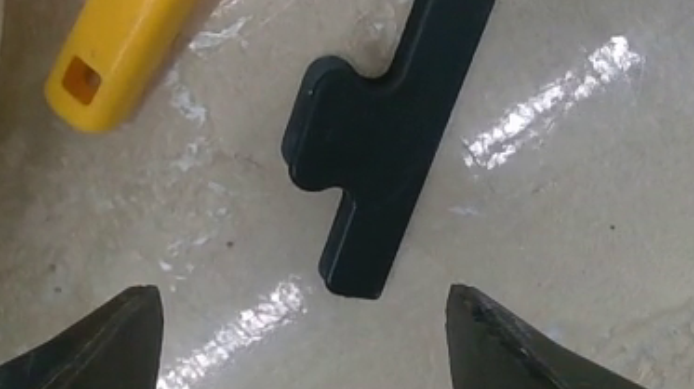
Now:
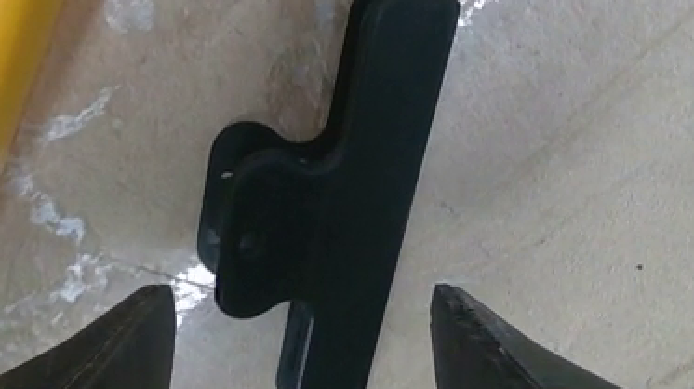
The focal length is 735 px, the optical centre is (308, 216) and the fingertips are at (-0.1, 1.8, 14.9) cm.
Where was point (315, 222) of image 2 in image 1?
[369, 132]
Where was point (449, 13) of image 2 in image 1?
[488, 1]
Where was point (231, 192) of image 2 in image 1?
[313, 104]
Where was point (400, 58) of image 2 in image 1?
[448, 25]
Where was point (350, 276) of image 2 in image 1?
[387, 182]
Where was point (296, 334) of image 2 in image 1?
[343, 216]
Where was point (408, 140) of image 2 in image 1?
[445, 89]
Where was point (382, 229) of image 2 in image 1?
[416, 154]
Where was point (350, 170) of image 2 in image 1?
[399, 99]
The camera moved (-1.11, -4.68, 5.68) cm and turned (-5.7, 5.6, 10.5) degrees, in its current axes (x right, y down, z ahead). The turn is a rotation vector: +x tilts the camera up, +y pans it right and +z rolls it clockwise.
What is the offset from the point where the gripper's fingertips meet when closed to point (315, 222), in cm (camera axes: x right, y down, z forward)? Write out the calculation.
Same point in image 1: (369, 132)
Lens distortion: small
With the camera's turn undone = (369, 132) rotated by (5.7, -5.6, -10.5) degrees = (274, 54)
Disparity in y = 54 - 222 = -168 px
Pixels from centre = 54 - 216 = -162 px
Depth = (focal length · move down - pixels from centre · move ahead) / disparity = (735 · (-4.68) - (-162) · 5.68) / (-168) = (-3439.8 - (-920.16)) / (-168) = -2519.64 / (-168) = 15.0 cm
Right of the camera = (x - centre x) · depth / focal length = (315 - 308) · 15.0 / 735 = 0.1 cm
Down from the camera = (y - centre y) · depth / focal length = (222 - 216) · 15.0 / 735 = 0.1 cm
From the fingertips = (right, down, depth) - fingertips = (0.1, 0.1, 15.0) - (-0.1, 1.8, 14.9) = (0.2, -1.7, 0.1) cm
Between the fingers? maybe
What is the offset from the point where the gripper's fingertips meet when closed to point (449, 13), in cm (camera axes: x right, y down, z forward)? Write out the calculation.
Same point in image 1: (488, 1)
Lens distortion: small
With the camera's turn undone = (488, 1) rotated by (5.7, -5.6, -10.5) degrees = (369, -100)
Disparity in y = -100 - 13 = -113 px
Pixels from centre = -100 - 216 = -316 px
Depth = (focal length · move down - pixels from centre · move ahead) / disparity = (735 · (-4.68) - (-316) · 5.68) / (-113) = (-3439.8 - (-1794.88)) / (-113) = -1644.92 / (-113) = 14.6 cm
Right of the camera = (x - centre x) · depth / focal length = (449 - 308) · 14.6 / 735 = 2.8 cm
Down from the camera = (y - centre y) · depth / focal length = (13 - 216) · 14.6 / 735 = -4.0 cm
From the fingertips = (right, down, depth) - fingertips = (2.8, -4.0, 14.6) - (-0.1, 1.8, 14.9) = (2.9, -5.8, -0.3) cm
Between the fingers? no
